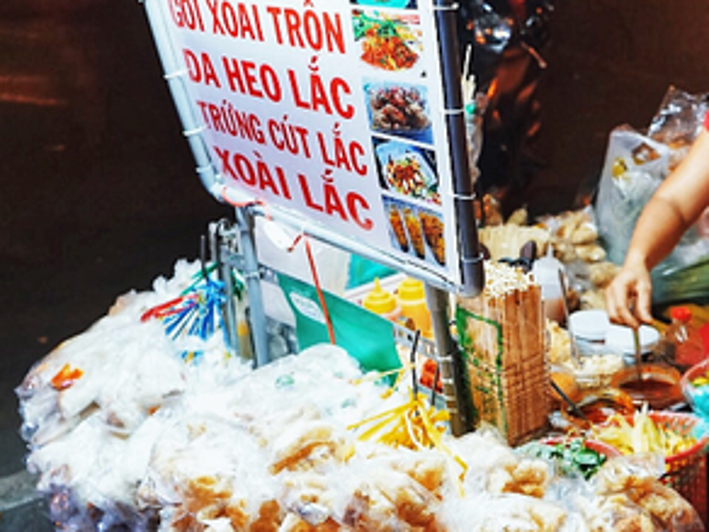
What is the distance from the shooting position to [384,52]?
6.75 feet

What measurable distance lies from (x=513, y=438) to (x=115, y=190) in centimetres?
530

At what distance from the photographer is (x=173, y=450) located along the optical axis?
236 cm

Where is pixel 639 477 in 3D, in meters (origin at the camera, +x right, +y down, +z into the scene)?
(0.50, 0.37, 2.12)

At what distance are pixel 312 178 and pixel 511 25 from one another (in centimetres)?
309

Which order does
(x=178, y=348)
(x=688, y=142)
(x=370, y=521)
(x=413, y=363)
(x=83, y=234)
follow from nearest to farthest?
(x=370, y=521) → (x=413, y=363) → (x=178, y=348) → (x=688, y=142) → (x=83, y=234)

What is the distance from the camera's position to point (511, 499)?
2074 millimetres

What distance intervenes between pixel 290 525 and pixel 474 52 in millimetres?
3404

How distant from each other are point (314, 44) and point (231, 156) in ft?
1.84

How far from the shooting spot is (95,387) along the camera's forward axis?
10.0 feet

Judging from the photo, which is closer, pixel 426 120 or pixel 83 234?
pixel 426 120

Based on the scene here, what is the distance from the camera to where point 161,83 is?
946 centimetres

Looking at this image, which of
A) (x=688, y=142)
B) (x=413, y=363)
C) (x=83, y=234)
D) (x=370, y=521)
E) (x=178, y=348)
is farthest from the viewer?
(x=83, y=234)

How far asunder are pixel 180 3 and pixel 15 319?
3.37 m

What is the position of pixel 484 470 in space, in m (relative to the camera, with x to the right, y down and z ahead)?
(0.23, 0.36, 2.17)

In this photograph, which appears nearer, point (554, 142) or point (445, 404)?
point (445, 404)

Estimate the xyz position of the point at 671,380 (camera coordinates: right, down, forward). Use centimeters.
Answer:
(71, 26, 271)

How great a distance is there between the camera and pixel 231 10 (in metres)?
2.44

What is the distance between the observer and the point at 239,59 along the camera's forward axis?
8.20ft

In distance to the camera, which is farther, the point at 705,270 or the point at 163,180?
the point at 163,180

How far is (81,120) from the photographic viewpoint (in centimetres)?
874

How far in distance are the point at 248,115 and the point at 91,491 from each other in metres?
0.93

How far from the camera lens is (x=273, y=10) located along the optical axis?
2.31m
